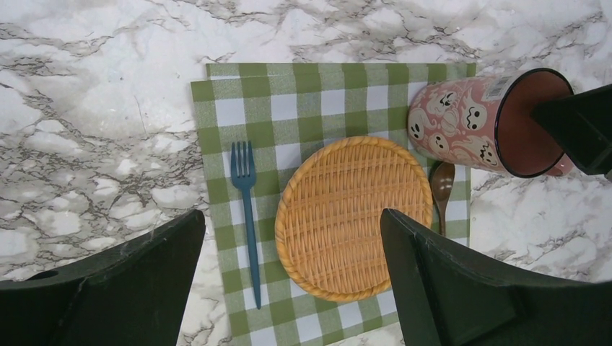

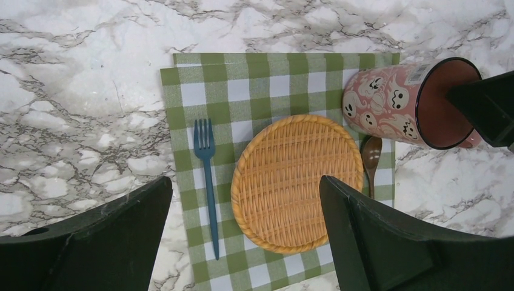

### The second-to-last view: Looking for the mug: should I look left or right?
right

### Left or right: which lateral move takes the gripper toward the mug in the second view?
right

